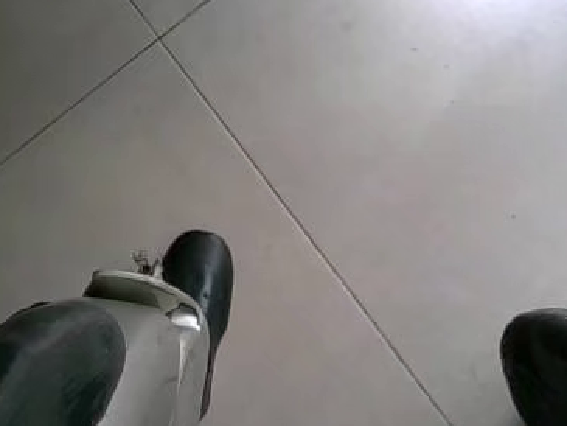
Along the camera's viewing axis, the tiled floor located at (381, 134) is 64.3 cm out.
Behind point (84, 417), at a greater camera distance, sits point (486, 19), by 55.9 cm.
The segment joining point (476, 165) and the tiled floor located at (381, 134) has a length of 10.1 cm.
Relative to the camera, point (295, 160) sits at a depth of 63.9 cm.
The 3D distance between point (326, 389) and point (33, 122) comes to 40.1 cm.
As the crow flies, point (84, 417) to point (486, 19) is 64.3 cm.
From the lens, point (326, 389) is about 63.9 cm away.
